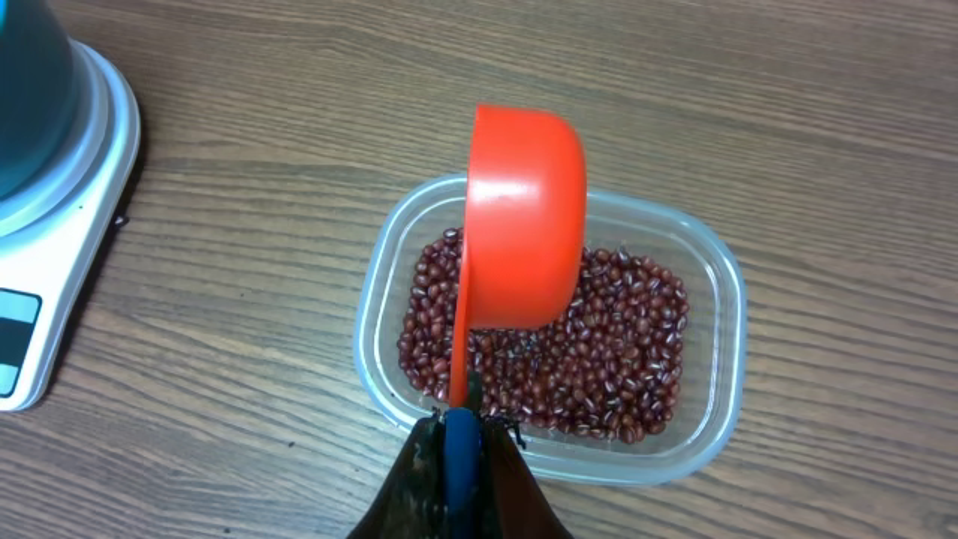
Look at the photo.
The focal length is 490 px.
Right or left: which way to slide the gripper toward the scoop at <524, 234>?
right

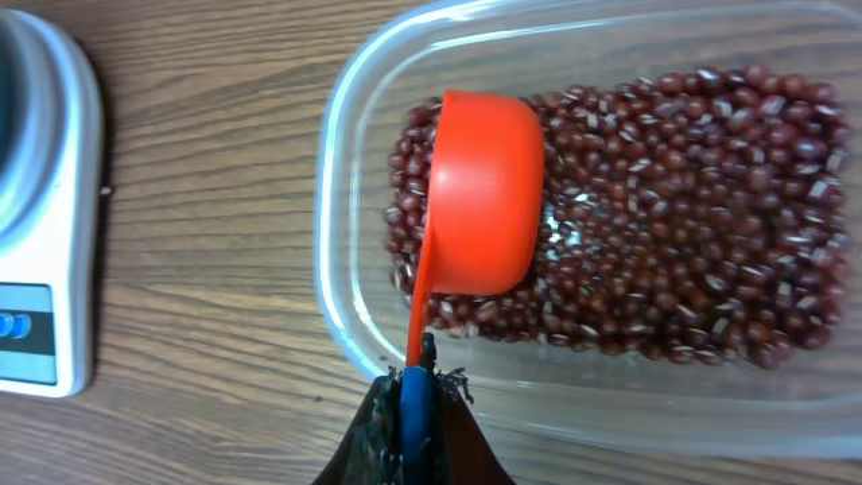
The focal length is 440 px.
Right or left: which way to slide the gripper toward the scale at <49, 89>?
left

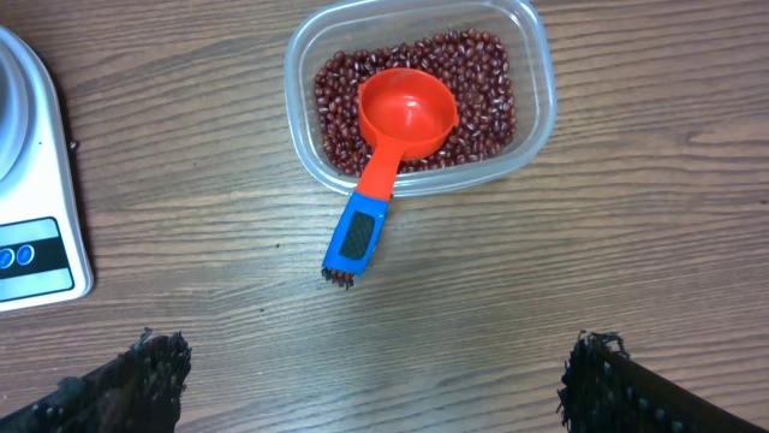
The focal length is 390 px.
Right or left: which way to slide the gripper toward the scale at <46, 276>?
left

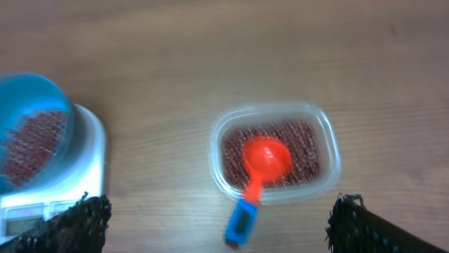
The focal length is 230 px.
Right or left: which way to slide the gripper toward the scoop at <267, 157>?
right

